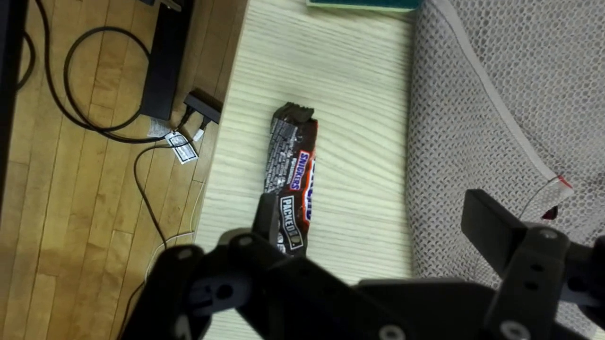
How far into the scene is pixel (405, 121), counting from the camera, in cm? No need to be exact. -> 25 centimeters.
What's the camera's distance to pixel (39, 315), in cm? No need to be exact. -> 103 centimeters.
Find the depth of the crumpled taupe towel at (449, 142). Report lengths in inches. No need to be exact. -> 9 inches.
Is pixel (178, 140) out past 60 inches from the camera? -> No.
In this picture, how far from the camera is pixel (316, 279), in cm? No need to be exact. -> 9 centimeters.
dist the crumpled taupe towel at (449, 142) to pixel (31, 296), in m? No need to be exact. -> 1.25 meters.
